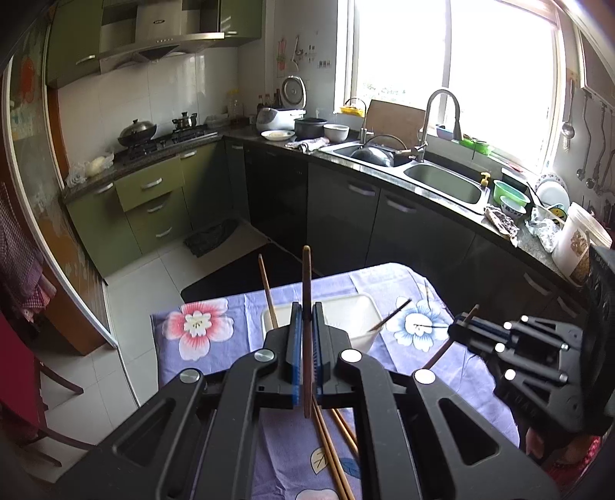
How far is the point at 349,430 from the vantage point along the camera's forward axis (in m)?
0.292

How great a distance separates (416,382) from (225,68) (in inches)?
101.55

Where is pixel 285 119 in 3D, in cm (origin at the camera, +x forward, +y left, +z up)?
(137.1, 12.7, 86.5)

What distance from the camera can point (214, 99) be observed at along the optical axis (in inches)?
71.64

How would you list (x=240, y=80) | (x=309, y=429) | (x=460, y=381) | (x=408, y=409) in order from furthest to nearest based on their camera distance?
1. (x=240, y=80)
2. (x=460, y=381)
3. (x=309, y=429)
4. (x=408, y=409)

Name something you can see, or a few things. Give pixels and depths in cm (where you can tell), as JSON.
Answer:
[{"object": "sink", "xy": [446, 184], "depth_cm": 102.2}, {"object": "white utensil basket", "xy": [348, 311], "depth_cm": 29.7}, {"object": "dark wooden chopstick", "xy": [305, 277]}]

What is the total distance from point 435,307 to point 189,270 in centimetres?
161.2

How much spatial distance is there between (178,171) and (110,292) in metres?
1.079

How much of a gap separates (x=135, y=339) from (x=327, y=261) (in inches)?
51.29

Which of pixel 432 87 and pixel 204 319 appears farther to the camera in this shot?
pixel 432 87

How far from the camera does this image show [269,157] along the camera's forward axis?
1.312 meters

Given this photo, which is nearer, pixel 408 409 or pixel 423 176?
pixel 408 409

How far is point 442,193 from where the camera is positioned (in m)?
0.783

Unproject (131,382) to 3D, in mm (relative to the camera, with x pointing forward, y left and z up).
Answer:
(893, 964, -723)

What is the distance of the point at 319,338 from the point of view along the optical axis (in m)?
0.097

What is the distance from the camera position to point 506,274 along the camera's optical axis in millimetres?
608

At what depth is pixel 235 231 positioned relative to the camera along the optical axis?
1.961m

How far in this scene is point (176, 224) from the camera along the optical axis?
167.4 centimetres
